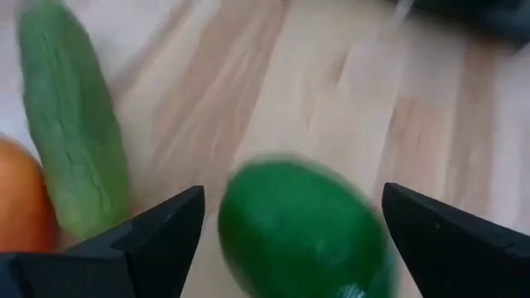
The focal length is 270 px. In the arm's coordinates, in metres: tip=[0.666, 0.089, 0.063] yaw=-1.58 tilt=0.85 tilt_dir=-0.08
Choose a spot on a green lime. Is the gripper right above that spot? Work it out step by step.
Green lime: pixel (301, 227)
Going straight down, the gripper lands at: (292, 195)
Offset right in the picture ≈ 0.002 m
Offset up in the picture ≈ -0.013 m
Picture right, in the arm's axes = (cos(yaw), sin(yaw)) = (cos(-1.58), sin(-1.58)) = (-0.009, -1.000)
Picture up, in the arm's axes = (-sin(yaw), cos(yaw)) = (1.000, -0.009)
Move = offset right × picture right + offset up × picture up = 0.002 × (-0.009, -1.000) + (-0.013) × (1.000, -0.009) = (-0.013, -0.002) m
New position = tip + move = (0.666, 0.089) + (-0.013, -0.002) = (0.653, 0.087) m
Distance to move = √((-0.013)² + (-0.002)²) = 0.013 m
Lined up (within 0.02 m)? 0.013 < 0.02, so yes
